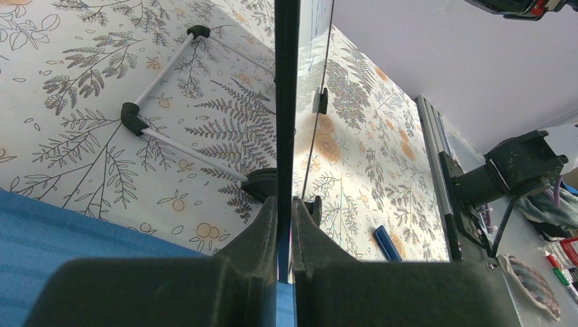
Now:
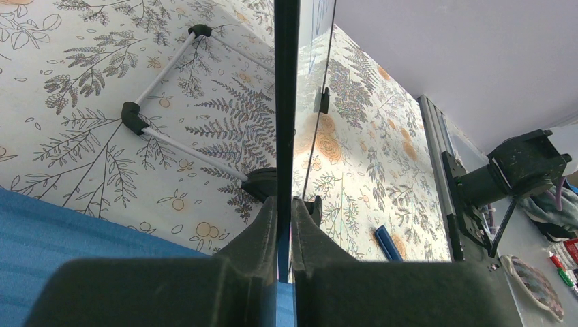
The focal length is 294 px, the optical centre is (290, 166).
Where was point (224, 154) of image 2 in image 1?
[224, 155]
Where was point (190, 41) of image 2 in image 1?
[189, 41]
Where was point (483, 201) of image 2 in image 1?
[481, 201]
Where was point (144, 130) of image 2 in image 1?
[143, 131]
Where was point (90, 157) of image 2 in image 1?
[90, 158]
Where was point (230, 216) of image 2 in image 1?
[230, 217]
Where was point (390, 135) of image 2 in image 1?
[388, 135]
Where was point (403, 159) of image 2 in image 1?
[401, 159]
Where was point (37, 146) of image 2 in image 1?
[37, 147]
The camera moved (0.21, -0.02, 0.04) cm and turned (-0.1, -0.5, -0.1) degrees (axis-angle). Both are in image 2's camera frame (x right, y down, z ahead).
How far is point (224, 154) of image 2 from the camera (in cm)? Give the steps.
Match in image 1: (224, 155)
Lens distortion: small
Without the rotation = (224, 155) rotated by (0.1, 0.5, 0.1) degrees = (227, 154)
Disparity in x = 227 - 224 = 3 px, too small to triangulate
Depth ~ 25.6 cm
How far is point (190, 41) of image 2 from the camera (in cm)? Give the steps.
Match in image 1: (189, 41)
Lens distortion: small
Without the rotation = (189, 41) rotated by (0.1, 0.5, 0.1) degrees = (192, 41)
Disparity in x = 192 - 190 = 2 px, too small to triangulate
Depth ~ 30.1 cm
